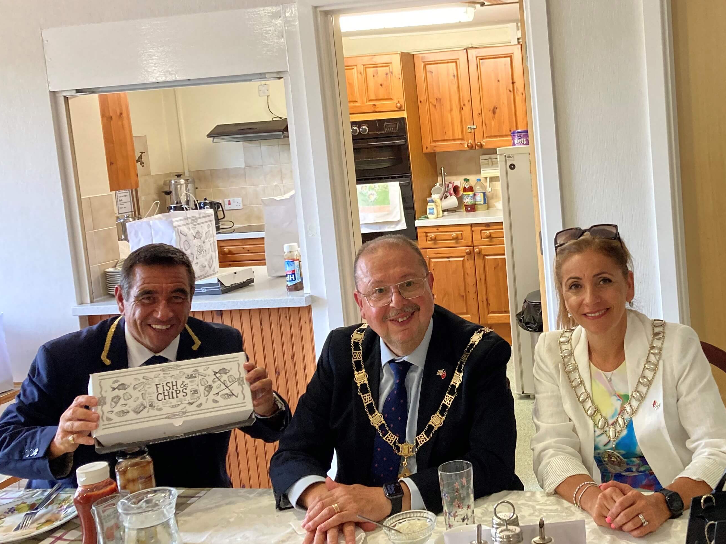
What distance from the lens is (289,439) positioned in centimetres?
178

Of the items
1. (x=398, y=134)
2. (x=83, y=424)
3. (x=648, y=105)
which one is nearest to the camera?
(x=83, y=424)

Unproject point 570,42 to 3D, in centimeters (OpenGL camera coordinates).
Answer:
(78, 87, -287)

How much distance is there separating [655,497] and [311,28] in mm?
2255

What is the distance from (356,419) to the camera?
175 centimetres

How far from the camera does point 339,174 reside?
313 cm

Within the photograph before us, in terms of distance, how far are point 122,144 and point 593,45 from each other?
235 centimetres

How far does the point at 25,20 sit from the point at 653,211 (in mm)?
2687

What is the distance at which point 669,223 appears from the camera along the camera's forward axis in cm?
286

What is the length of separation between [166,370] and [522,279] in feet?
9.98

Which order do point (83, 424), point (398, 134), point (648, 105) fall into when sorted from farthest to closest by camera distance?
point (398, 134) → point (648, 105) → point (83, 424)

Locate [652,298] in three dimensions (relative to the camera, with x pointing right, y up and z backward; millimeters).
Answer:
(1118, -103, -2926)

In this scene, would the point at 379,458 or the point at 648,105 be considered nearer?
the point at 379,458

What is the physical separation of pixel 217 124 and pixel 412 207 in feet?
6.36

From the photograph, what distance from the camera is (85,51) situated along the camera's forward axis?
3183 mm

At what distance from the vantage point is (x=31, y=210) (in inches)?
132

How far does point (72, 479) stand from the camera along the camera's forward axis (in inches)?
74.4

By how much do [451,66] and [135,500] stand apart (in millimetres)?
5313

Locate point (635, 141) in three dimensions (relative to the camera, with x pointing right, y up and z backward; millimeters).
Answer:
(1035, 498, -2878)

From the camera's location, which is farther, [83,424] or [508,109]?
[508,109]

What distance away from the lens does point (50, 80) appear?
324 cm

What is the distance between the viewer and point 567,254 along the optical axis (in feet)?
5.76

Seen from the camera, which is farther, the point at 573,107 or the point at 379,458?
the point at 573,107
